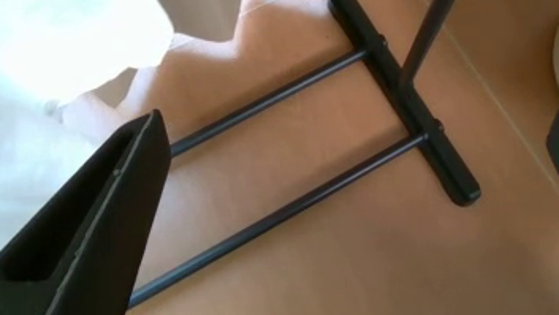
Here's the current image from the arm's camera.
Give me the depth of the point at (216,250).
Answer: 72.0 centimetres
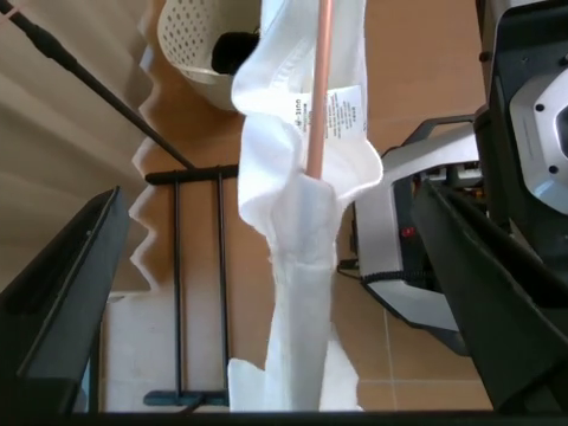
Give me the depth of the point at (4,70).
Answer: 75.9 centimetres
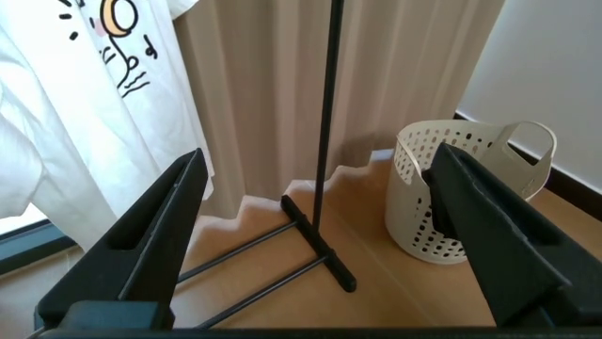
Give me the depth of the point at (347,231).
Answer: 103.9 centimetres
